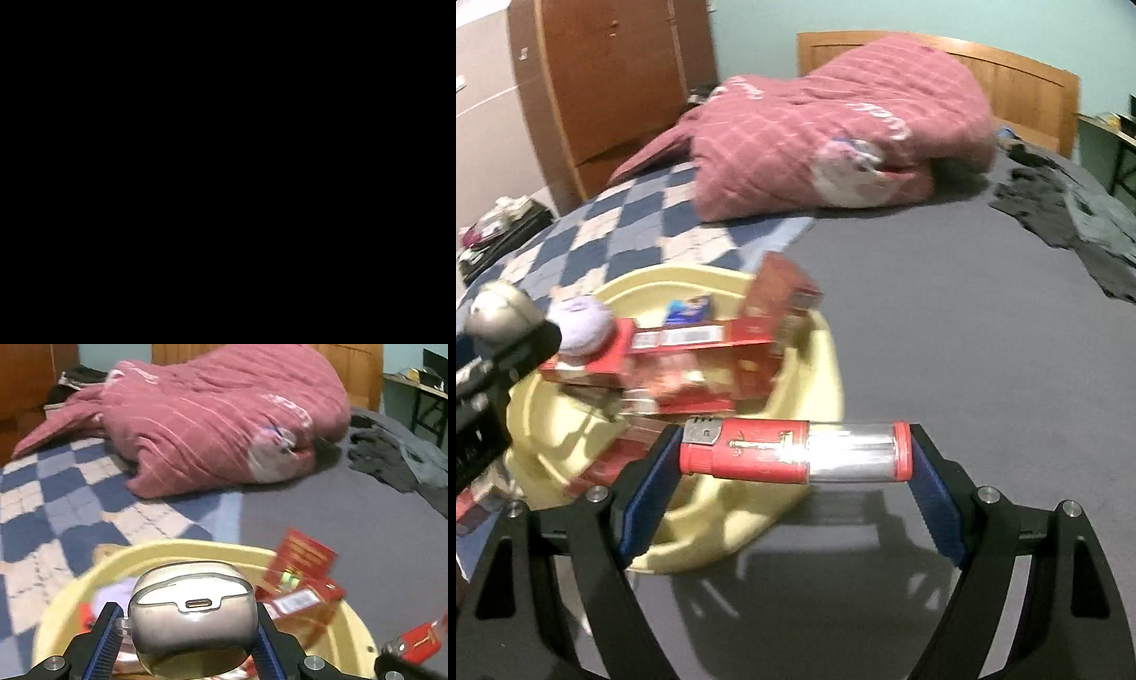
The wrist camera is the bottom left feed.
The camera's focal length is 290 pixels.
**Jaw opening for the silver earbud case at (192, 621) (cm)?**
Around 4.7 cm across.

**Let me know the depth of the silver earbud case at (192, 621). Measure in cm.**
About 9.5 cm from the camera.

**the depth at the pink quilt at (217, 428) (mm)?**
It's 546 mm away.

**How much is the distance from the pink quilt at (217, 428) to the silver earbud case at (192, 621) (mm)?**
It comes to 511 mm.

